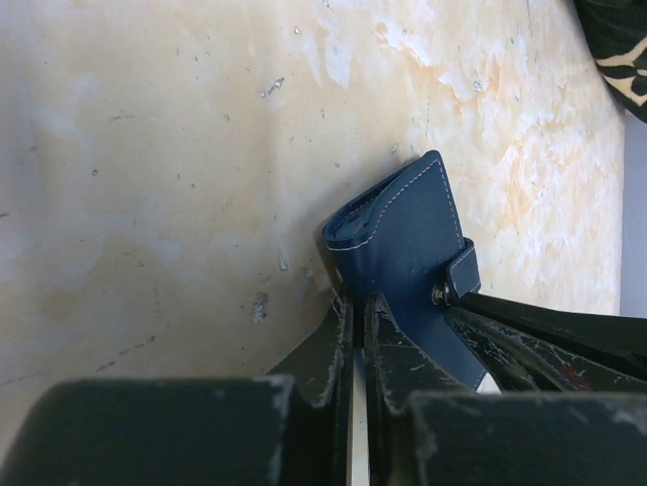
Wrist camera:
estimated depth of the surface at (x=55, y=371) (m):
0.093
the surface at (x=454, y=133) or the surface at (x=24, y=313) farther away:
surface at (x=454, y=133)
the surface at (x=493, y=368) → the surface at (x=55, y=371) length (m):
0.132
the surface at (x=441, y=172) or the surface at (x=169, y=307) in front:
surface at (x=169, y=307)
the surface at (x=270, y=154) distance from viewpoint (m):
0.130
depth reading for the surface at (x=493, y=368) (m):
0.153
